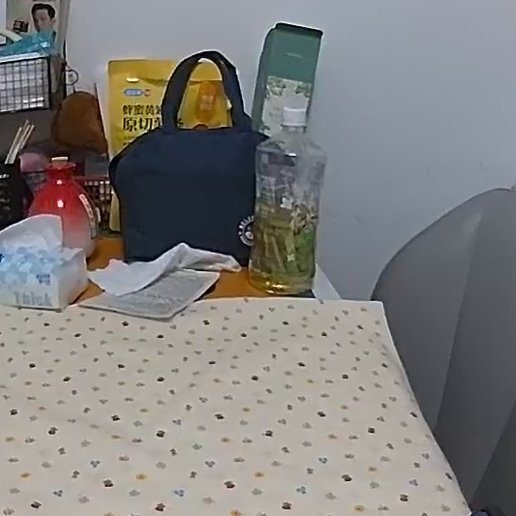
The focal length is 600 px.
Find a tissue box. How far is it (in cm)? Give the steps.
Position in the image: (5, 276)
Endpoints: (23, 247), (23, 306)
Size in the image = 306 − 247 = 59 px
Real size ≈ 7.0 cm
Distance = focal length × real size / size in the image = 600 × 7.0 / 59 = 71.2 cm
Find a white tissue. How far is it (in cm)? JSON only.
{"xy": [123, 276], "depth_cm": 77.1}
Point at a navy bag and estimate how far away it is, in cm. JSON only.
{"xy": [182, 184], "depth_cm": 76.6}
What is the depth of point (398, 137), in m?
1.09
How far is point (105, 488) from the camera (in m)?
0.42
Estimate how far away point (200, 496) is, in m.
0.42
